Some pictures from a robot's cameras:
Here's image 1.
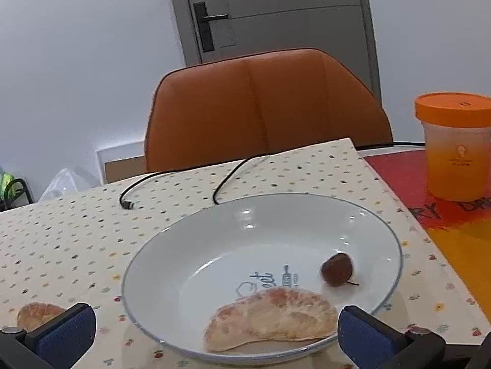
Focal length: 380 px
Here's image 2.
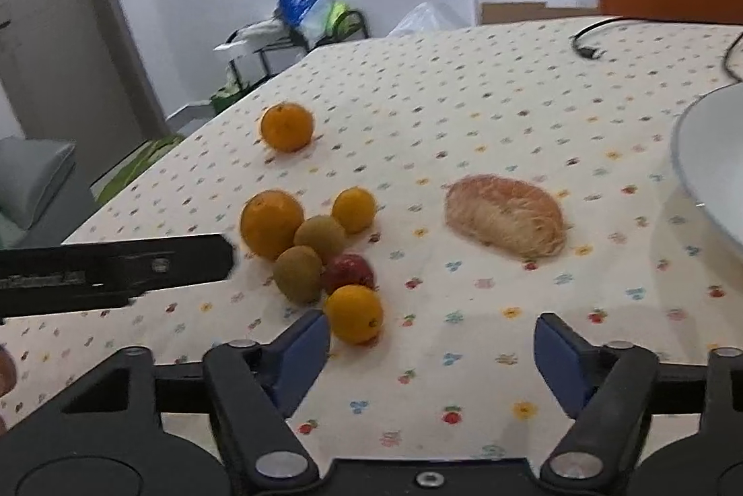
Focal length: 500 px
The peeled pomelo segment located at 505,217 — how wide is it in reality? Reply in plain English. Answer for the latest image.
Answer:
Best guess: 37 mm.
